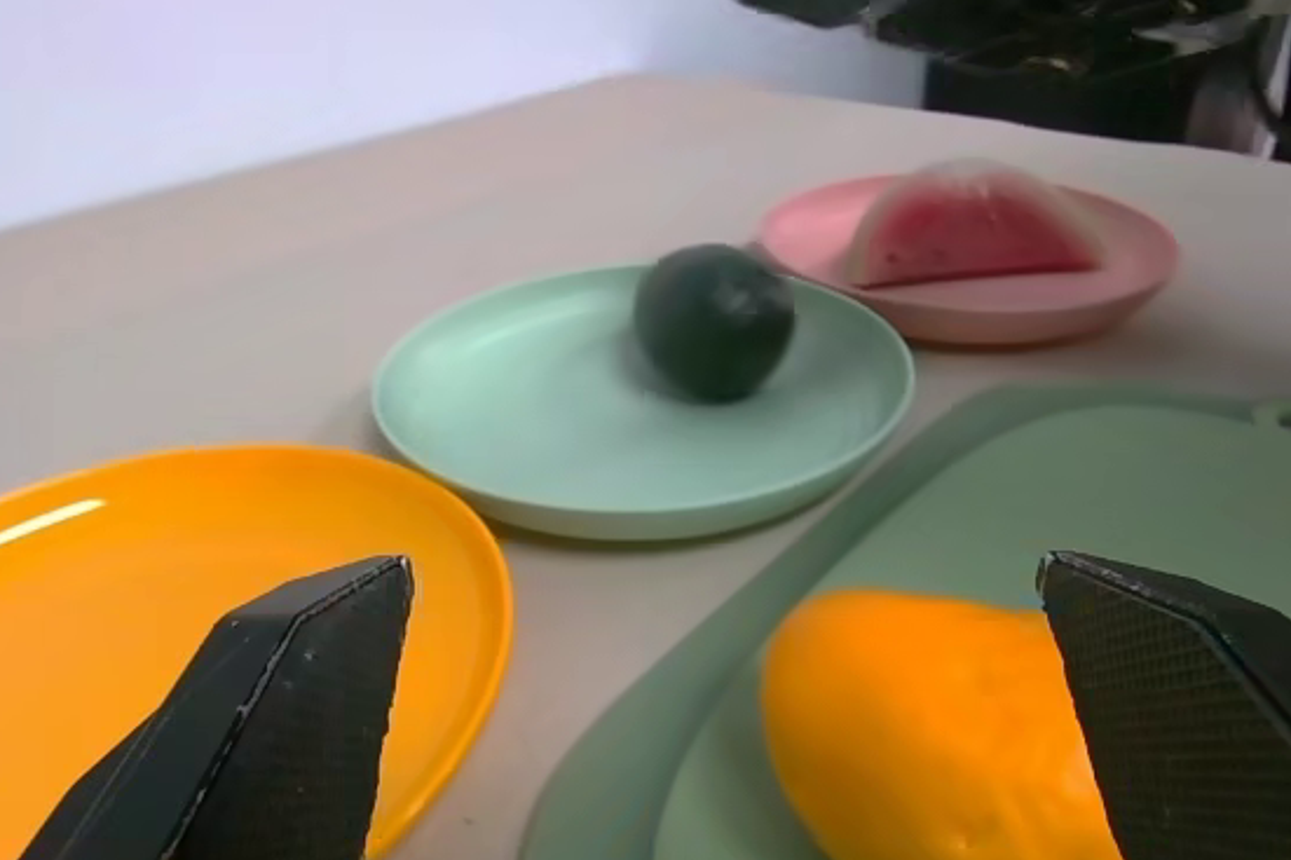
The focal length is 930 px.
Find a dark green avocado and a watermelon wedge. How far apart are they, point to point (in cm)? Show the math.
Dark green avocado: pixel (715, 322), depth: about 32.1 cm
Watermelon wedge: pixel (978, 226), depth: about 38.5 cm
Difference in the image plane: about 12.7 cm
Depth difference = 38.5 - 32.1 = 6.4 cm
Distance = sqrt(difference in the image plane^2 + depth difference^2) = sqrt(12.7^2 + 6.4^2) = 14.2 cm
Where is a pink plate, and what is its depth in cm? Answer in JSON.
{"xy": [1114, 268], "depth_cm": 40.2}
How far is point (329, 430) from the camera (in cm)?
33.5
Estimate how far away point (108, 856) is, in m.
0.056
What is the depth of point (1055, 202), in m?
0.390
